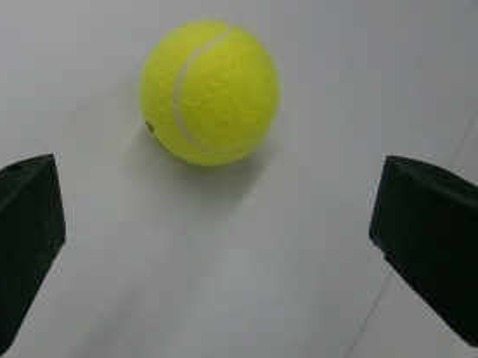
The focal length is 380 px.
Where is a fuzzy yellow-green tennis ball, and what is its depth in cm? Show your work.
Location: (208, 87)
Opposite edges: (186, 159), (230, 26)
Apparent size = sqrt((230 - 186)^2 + (159 - 26)^2) = 140 px
Actual size: about 6.0 cm
Distance from the camera = focal length * actual size / apparent size = 380 * 6.0 / 140 = 16.3 cm
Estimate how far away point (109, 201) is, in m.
0.182
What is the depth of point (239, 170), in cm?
20.3
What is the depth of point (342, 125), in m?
0.233
